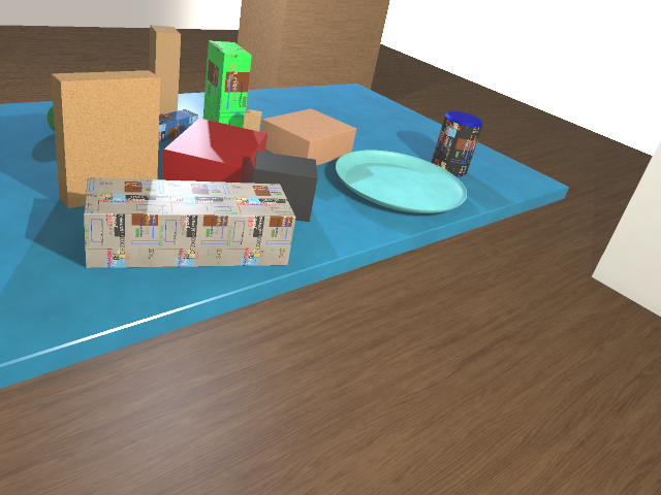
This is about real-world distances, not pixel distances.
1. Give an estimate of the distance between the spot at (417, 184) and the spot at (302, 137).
22.6 centimetres
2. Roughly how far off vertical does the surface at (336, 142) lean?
0°
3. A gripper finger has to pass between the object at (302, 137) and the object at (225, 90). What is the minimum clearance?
4.1 centimetres
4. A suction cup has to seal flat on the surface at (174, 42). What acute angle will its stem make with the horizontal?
0°
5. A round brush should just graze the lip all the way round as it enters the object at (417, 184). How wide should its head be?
23.5 centimetres
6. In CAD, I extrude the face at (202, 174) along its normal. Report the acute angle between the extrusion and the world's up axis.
90°
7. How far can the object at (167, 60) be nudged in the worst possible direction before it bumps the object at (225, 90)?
6.1 centimetres
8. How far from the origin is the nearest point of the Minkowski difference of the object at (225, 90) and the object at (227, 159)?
4.9 centimetres
